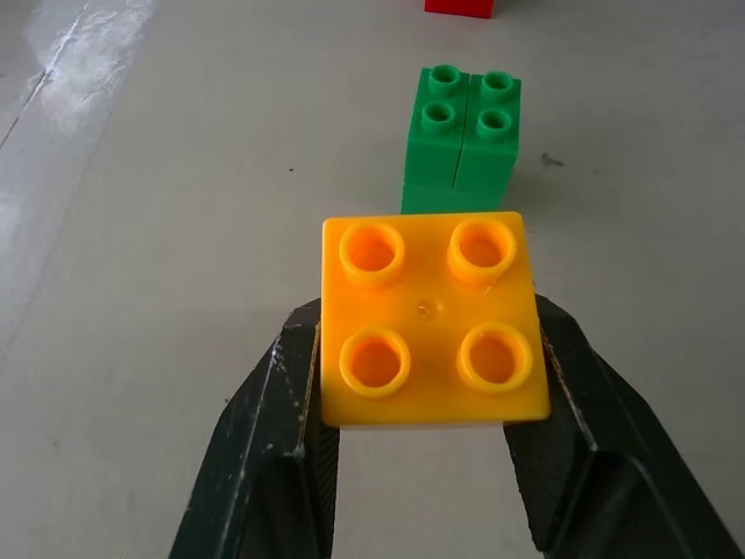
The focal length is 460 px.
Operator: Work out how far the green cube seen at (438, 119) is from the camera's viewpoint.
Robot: 13.5 centimetres.
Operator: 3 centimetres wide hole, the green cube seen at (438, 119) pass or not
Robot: Yes.
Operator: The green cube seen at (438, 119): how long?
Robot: 3.6 centimetres.
